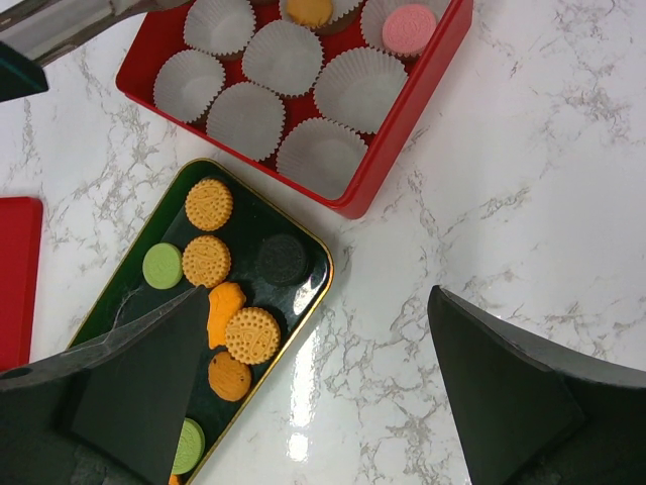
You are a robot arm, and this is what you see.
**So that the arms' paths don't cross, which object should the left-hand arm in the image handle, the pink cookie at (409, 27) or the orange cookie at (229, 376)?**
The orange cookie.

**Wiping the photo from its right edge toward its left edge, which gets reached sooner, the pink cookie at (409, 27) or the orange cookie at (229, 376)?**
The pink cookie.

